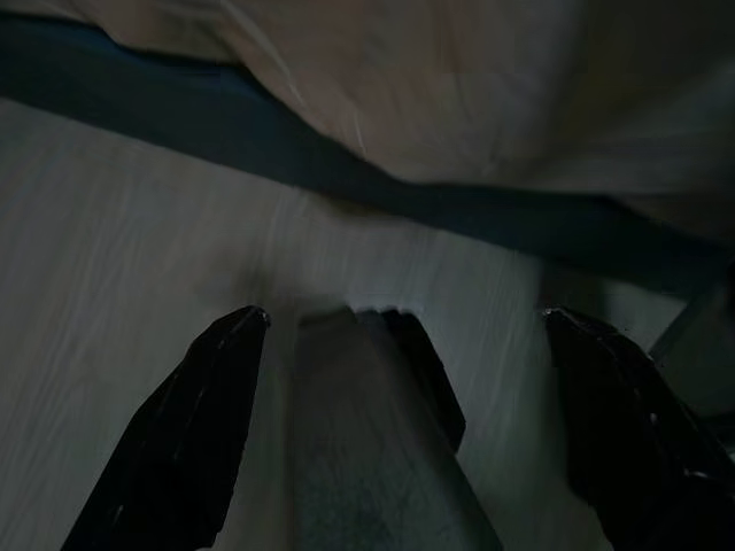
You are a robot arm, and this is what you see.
> Could you estimate how far the surface at (470, 496) is from the camera?
0.128 m
> Is the camera closer to the surface at (569, 168) than to the surface at (288, 109)?
yes
> How distant is the surface at (87, 330) from the surface at (470, 496)?
0.518 m
> If I'm looking through this camera, how far away is the surface at (561, 56)?
0.214 m
> Tell me by how much the surface at (509, 279) is farther from the camera than the surface at (169, 390).
0.487 m
